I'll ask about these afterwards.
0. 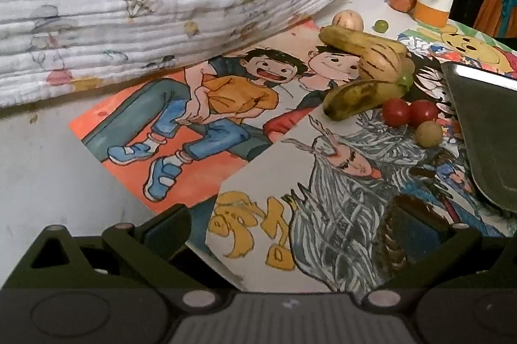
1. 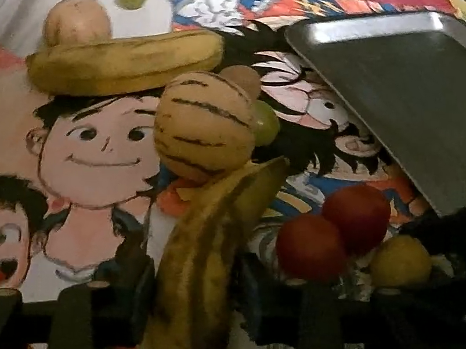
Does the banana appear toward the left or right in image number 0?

right

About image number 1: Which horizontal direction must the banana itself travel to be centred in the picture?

right

